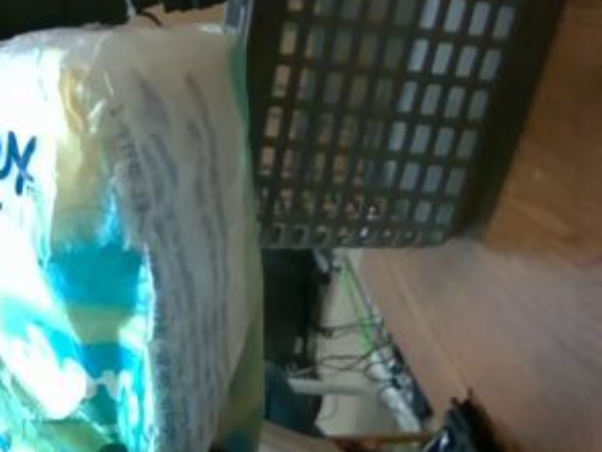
Input: Which has the lower depth value, the spot at pixel (x=87, y=17) or the spot at pixel (x=533, y=311)?
Output: spot at pixel (x=87, y=17)
Input: Okay, the spot at pixel (x=467, y=405) versus the spot at pixel (x=588, y=364): which one's closer to the camera?
Output: spot at pixel (x=588, y=364)
Input: I want to know how far the spot at pixel (x=524, y=185) is from the camera. (Unit: cm) Number only.
Output: 64.0
Input: How far into the scene is the spot at pixel (x=535, y=25), counting from the camera, in cm? Number only.
Output: 61.9
Input: how about the spot at pixel (x=545, y=358), is it farther than 20 cm from the camera
Answer yes or no.
Output: Yes
